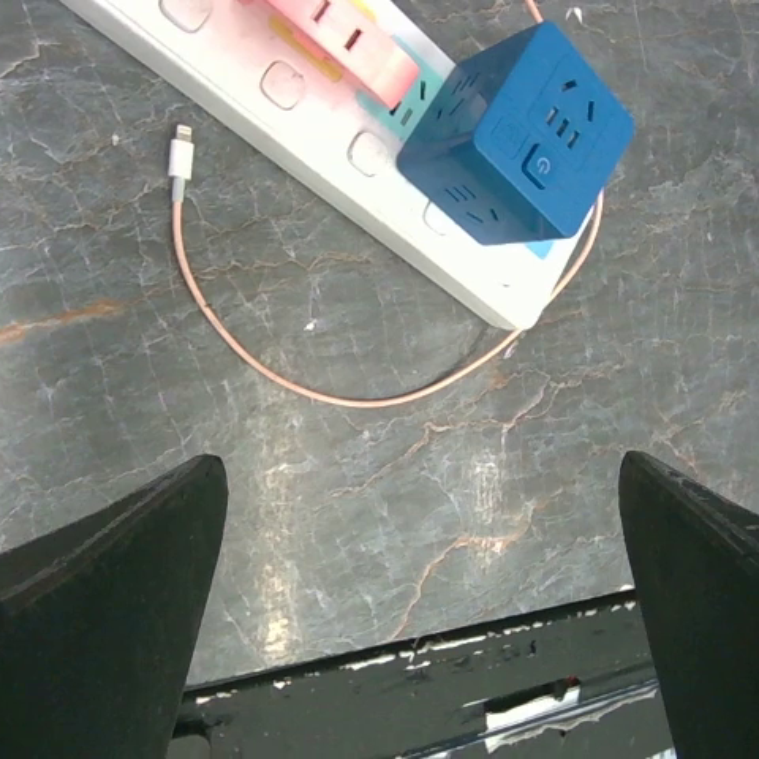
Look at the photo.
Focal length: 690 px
Quick check: width of the blue cube?
a: 16 centimetres b: 8 centimetres
b
In the actual world, the pink plug at (354,46) is how far from the blue cube at (522,135)?
a: 3 centimetres b: 7 centimetres
b
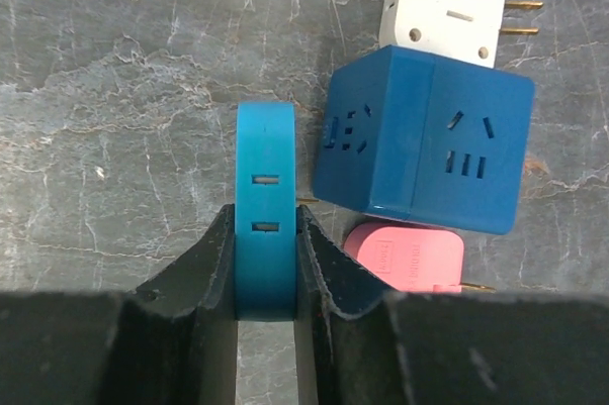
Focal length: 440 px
Quick check: width of the blue plug?
a: 5 centimetres b: 3 centimetres c: 8 centimetres d: 4 centimetres
c
In the actual world, the round pink socket at (412,258) is how far from the blue plug at (427,112)?
a: 24 centimetres b: 14 centimetres c: 8 centimetres
c
